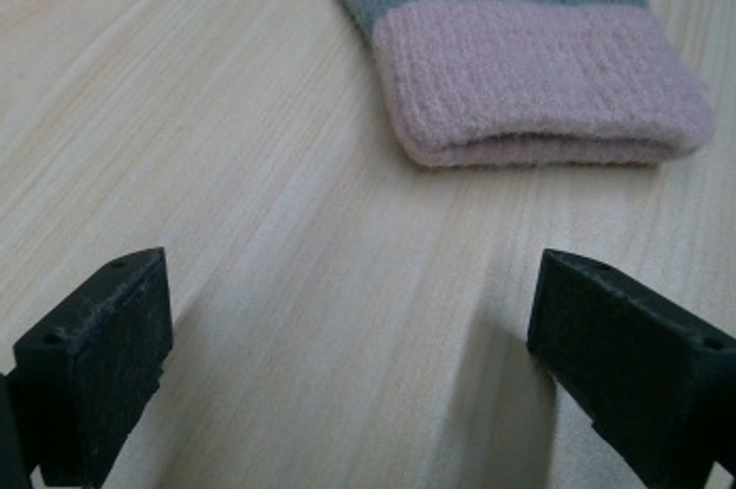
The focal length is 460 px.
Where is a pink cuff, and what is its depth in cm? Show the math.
Pixel: (541, 92)
Endpoints: (379, 79), (696, 79)
Size in pixels = 696 − 379 = 317 px
Actual size ≈ 8.7 cm
Distance from the camera = focal length × actual size ÷ size in pixels = 460 × 8.7 ÷ 317 = 12.6 cm
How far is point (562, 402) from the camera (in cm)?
10.0
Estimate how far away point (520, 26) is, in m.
0.13
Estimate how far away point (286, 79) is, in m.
0.14
